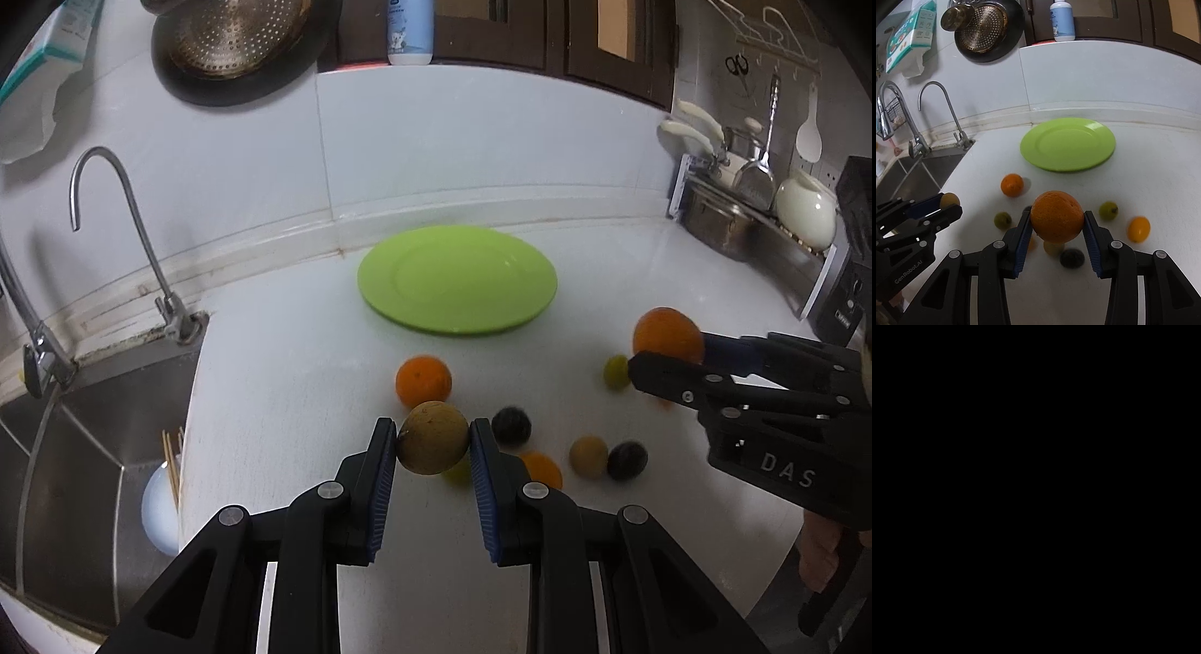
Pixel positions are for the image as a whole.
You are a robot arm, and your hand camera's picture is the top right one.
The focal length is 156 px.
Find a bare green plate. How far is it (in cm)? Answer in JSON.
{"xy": [1068, 144], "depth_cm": 35.4}
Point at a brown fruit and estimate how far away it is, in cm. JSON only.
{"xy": [950, 200], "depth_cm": 13.5}
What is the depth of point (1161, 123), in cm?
39.9
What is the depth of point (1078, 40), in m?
0.290
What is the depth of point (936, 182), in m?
0.333
